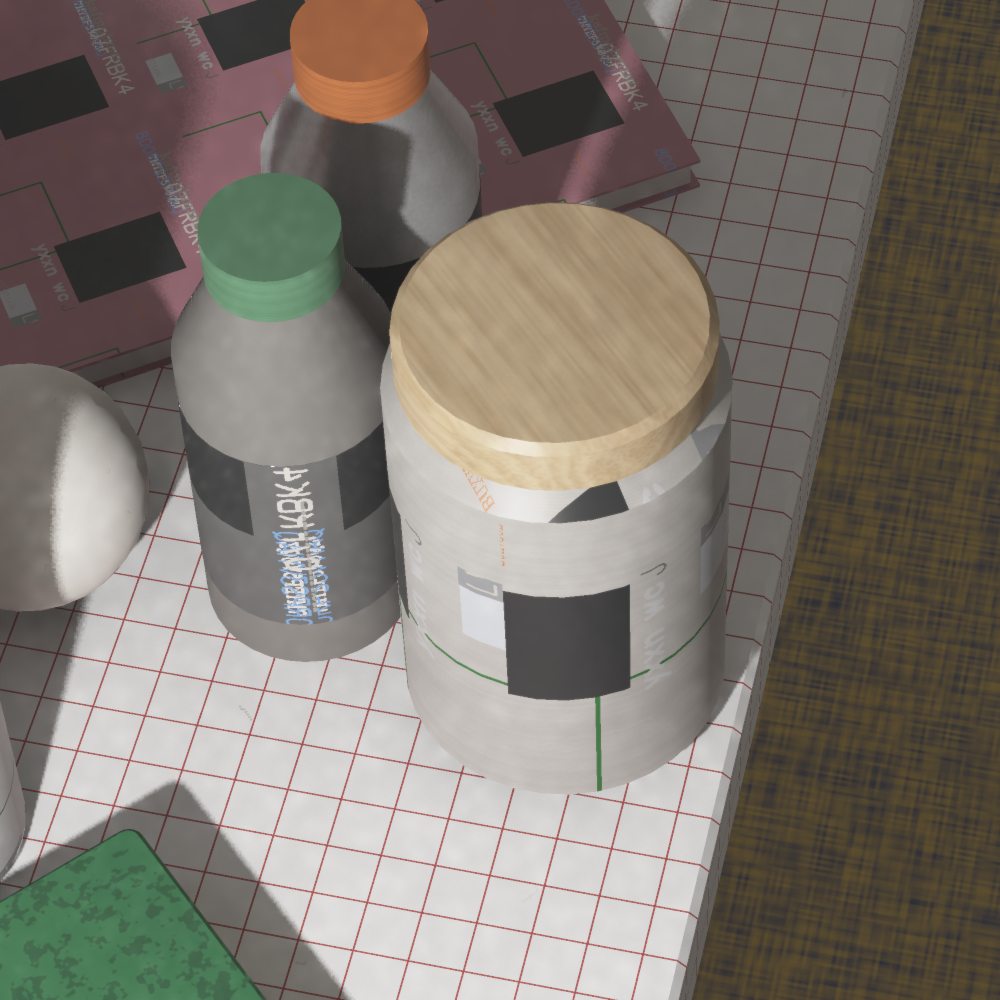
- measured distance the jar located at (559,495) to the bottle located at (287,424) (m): 0.073
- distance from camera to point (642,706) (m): 0.829
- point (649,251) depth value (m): 0.785
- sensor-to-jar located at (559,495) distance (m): 0.768
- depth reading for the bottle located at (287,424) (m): 0.811
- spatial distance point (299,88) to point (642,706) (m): 0.154
